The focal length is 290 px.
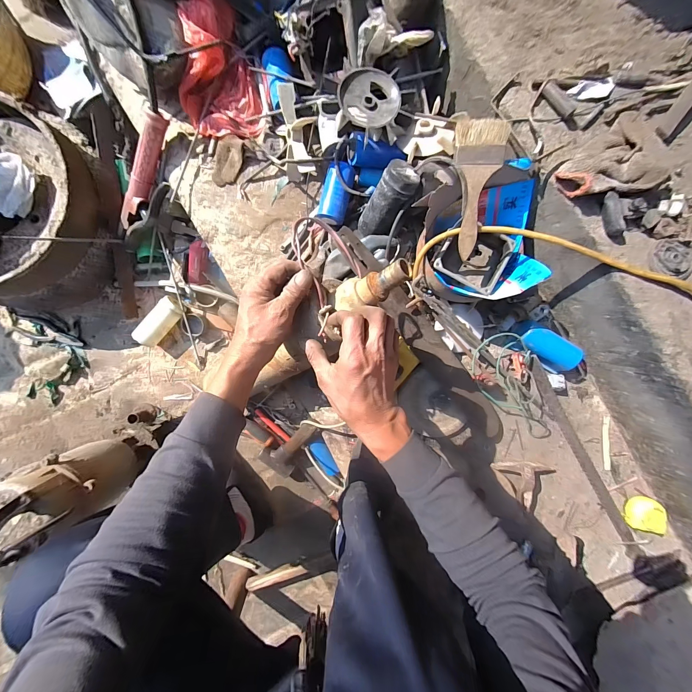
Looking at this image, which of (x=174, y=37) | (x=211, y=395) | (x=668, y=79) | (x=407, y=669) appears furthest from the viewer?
(x=174, y=37)

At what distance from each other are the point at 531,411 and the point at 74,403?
1.072 metres

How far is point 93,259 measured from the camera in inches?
26.18

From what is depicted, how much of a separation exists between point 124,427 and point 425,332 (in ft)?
2.332

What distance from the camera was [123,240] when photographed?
0.662 m

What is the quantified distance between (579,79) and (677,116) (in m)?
0.146

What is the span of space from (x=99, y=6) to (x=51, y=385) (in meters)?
0.773

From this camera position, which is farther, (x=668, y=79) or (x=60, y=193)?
(x=60, y=193)

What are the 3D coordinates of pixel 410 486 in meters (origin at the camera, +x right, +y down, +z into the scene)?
(0.073, 0.160, 0.335)

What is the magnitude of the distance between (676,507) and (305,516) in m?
0.766

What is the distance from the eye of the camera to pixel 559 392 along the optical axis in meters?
0.562

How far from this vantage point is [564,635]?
266 mm

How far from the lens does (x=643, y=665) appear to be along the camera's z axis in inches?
20.57

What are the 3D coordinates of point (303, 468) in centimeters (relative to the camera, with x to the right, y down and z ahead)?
(-10.7, 31.1, 74.5)

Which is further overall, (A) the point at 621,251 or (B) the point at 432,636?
(A) the point at 621,251

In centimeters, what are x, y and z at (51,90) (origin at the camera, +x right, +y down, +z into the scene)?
(-62.5, -54.2, 62.3)

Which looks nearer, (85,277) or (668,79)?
(668,79)

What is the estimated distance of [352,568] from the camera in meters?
0.349

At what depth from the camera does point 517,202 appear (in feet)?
1.620

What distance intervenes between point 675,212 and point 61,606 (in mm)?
802

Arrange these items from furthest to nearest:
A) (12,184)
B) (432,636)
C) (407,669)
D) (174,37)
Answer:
(12,184) > (174,37) > (432,636) > (407,669)

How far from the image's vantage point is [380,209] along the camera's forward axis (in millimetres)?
499

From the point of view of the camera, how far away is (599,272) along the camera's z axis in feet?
1.478
